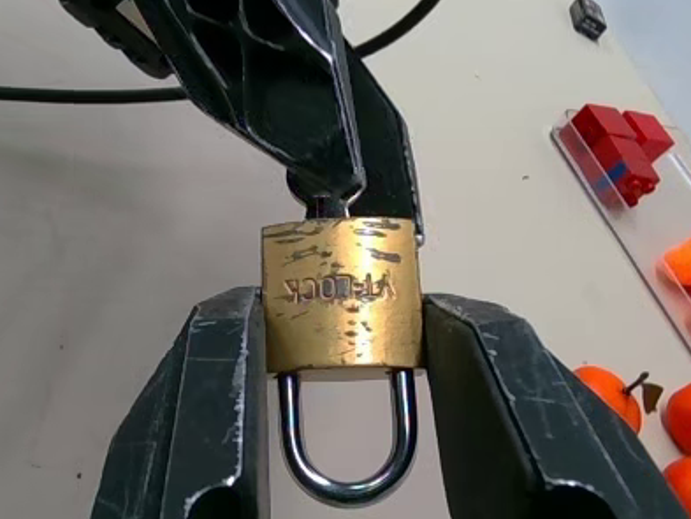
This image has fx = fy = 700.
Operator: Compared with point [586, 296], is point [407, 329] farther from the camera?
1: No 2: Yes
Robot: 1
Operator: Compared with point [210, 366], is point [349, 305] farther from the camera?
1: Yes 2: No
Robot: 1
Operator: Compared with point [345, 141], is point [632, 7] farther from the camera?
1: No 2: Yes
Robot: 2
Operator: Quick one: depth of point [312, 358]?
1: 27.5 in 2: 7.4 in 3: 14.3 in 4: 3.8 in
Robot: 4
